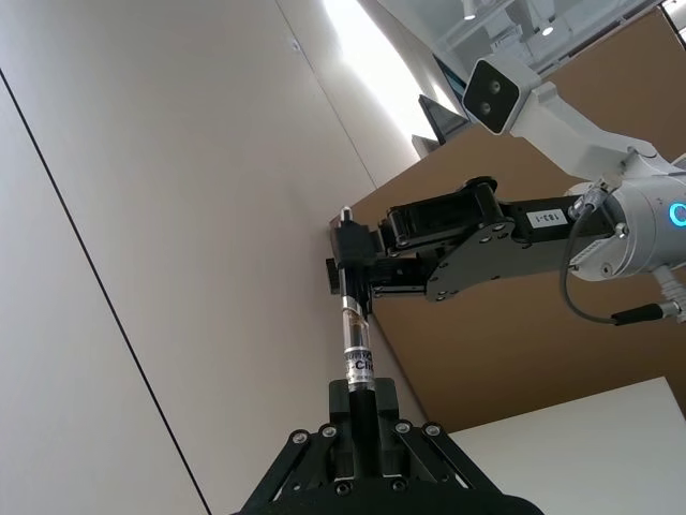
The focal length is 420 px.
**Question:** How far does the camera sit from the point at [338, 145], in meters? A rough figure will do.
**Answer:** 1.31 meters

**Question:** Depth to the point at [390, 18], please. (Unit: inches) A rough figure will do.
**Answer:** 108 inches

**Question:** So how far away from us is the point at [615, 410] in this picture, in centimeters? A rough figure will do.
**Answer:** 70 centimeters

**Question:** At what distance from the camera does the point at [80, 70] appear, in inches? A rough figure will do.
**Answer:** 27 inches

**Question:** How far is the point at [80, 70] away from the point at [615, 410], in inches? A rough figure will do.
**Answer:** 41 inches

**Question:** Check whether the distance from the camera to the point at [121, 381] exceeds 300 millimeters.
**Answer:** Yes

